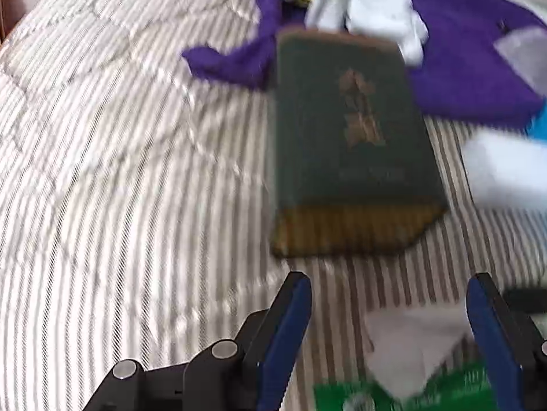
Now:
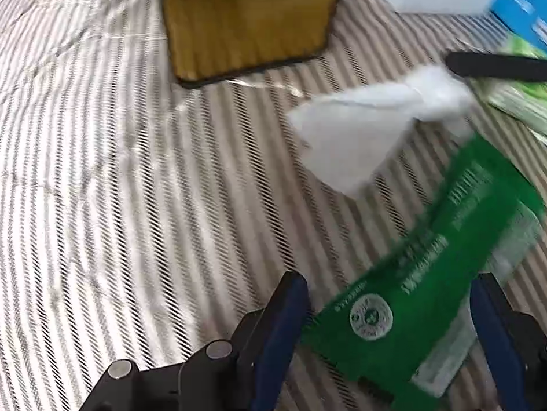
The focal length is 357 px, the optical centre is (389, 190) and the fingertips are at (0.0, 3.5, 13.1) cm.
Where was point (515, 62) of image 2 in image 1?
out of view
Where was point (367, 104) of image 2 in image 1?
[429, 324]
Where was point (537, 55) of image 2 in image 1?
out of view
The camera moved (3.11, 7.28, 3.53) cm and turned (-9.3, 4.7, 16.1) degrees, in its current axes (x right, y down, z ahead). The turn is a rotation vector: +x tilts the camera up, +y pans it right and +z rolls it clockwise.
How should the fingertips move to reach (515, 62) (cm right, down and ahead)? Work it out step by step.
In image 1: out of view, so can't triangulate
Depth: about 17.8 cm
Right of the camera: about 6.9 cm
Down from the camera: about -7.0 cm
Offset = (right, down, depth) - fingertips = (6.9, -7.0, 17.8) - (0.0, 3.5, 13.1) = (6.9, -10.5, 4.7) cm
Is that point where the fingertips would close? no
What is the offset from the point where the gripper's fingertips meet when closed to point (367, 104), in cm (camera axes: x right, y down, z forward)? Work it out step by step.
In image 1: (429, 324)
Lens distortion: small
Without the rotation = (429, 324) rotated by (9.3, -4.7, -16.1) degrees = (425, 250)
Shift in y = 250 - 104 = 146 px
Pixels from centre = 250 - 190 = 60 px
Depth = (focal length * move down - pixels from centre * move ahead) / shift = (357 * 7.28 - 60 * 3.53) / 146 = (2598.96 - 211.8) / 146 = 2387.16 / 146 = 16.4 cm
Right of the camera = (x - centre x) * depth / focal length = (367 - 389) * 16.4 / 357 = -1.0 cm
Down from the camera = (y - centre y) * depth / focal length = (104 - 190) * 16.4 / 357 = -4.0 cm
Offset = (right, down, depth) - fingertips = (-1.0, -4.0, 16.4) - (0.0, 3.5, 13.1) = (-1.0, -7.5, 3.3) cm
Is that point where the fingertips would close? no
